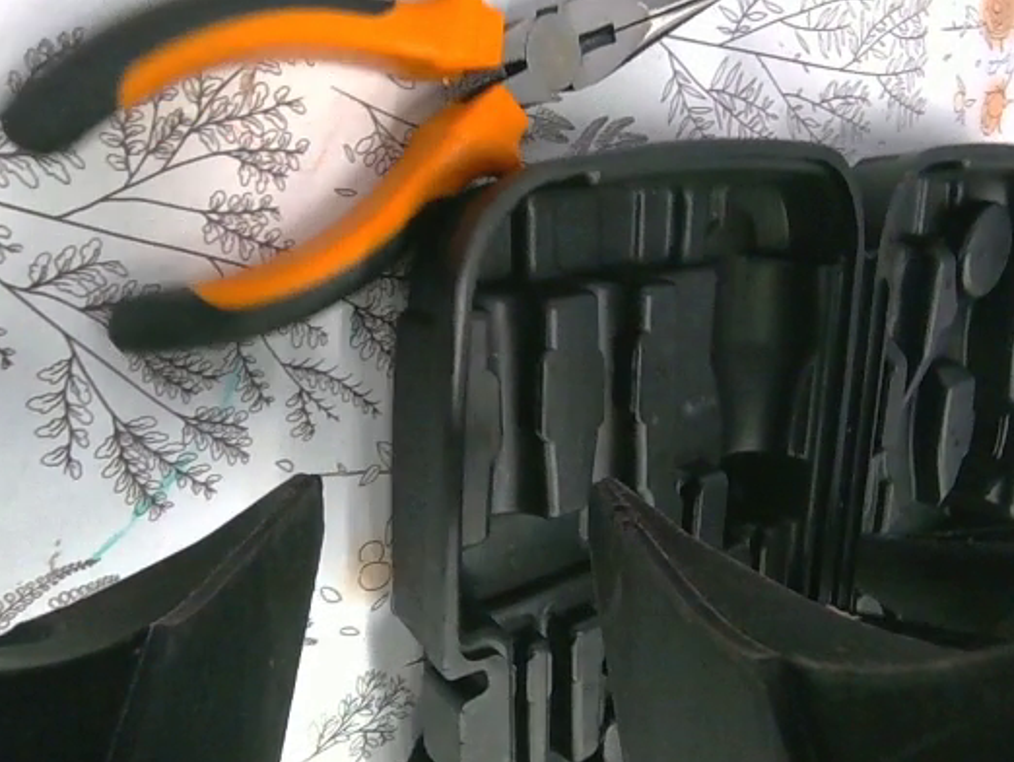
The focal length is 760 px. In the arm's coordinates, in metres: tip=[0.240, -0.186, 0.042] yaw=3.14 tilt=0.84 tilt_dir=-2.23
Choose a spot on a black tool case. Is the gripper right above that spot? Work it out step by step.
Black tool case: pixel (801, 345)
Going straight down, the gripper lands at: (428, 480)
Error right in the image ≈ 0.125 m
Error up in the image ≈ 0.016 m
Image right, in the arm's axes = (cos(yaw), sin(yaw)) = (cos(3.14), sin(3.14)) = (-1.000, 0.002)
Image up, in the arm's axes = (-sin(yaw), cos(yaw)) = (-0.002, -1.000)
Move = error right × image right + error up × image up = 0.125 × (-1.000, 0.002) + 0.016 × (-0.002, -1.000) = (-0.125, -0.016) m
Target = tip + move = (0.240, -0.186) + (-0.125, -0.016) = (0.115, -0.202) m
Length of the move = √((-0.125)² + (-0.016)²) = 0.126 m
Lined up (within 0.02 m)? 0.126 ≥ 0.02, so no
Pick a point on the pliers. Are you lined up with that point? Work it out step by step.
Pliers: pixel (447, 34)
Going straight down, the gripper lands at: (428, 480)
Error right in the image ≈ 0.009 m
Error up in the image ≈ 0.087 m
Image right, in the arm's axes = (cos(yaw), sin(yaw)) = (cos(3.14), sin(3.14)) = (-1.000, 0.002)
Image up, in the arm's axes = (-sin(yaw), cos(yaw)) = (-0.002, -1.000)
Move = error right × image right + error up × image up = 0.009 × (-1.000, 0.002) + 0.087 × (-0.002, -1.000) = (-0.009, -0.087) m
Target = tip + move = (0.240, -0.186) + (-0.009, -0.087) = (0.231, -0.273) m
Length of the move = √((-0.009)² + (-0.087)²) = 0.087 m
Lined up (within 0.02 m)? 0.087 ≥ 0.02, so no
